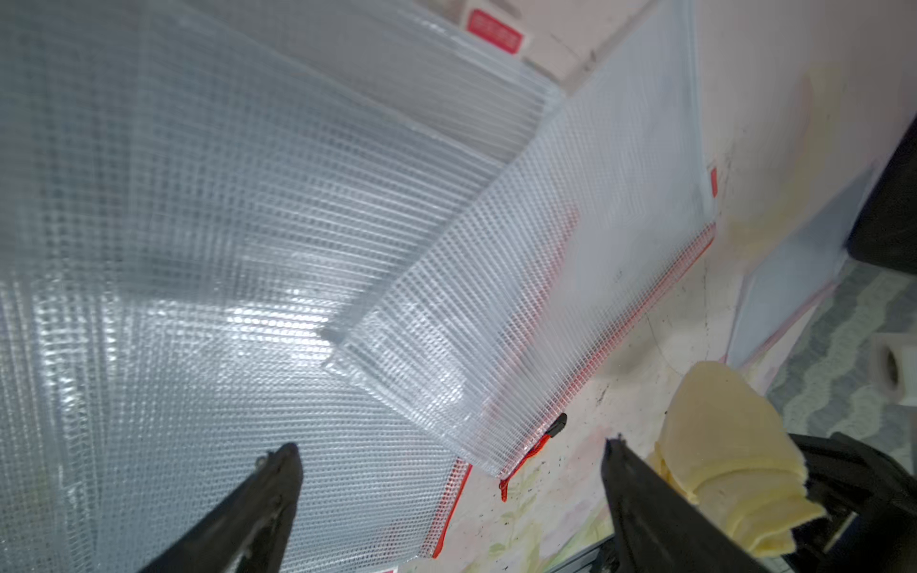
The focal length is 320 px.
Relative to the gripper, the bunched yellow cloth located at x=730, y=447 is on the right.
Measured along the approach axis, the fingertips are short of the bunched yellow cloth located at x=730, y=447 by 5.3 cm.
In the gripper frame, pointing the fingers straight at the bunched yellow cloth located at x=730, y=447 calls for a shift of 14.9 cm to the right and 6.5 cm down.
